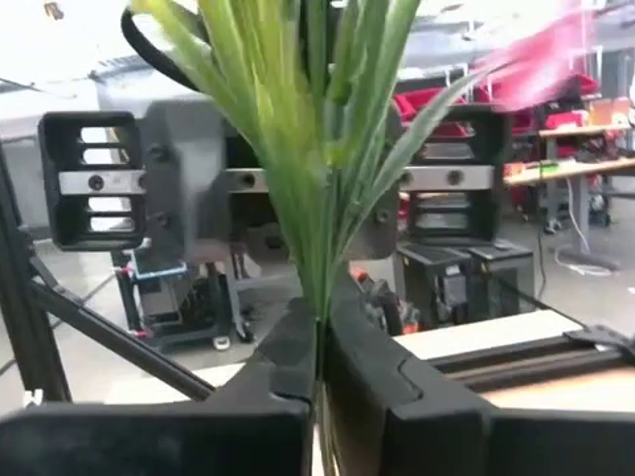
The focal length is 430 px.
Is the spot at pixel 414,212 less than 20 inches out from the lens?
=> yes
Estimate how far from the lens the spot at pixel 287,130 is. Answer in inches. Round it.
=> 4
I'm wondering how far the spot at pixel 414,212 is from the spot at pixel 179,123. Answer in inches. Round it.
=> 4
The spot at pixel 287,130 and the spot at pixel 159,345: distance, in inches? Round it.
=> 109
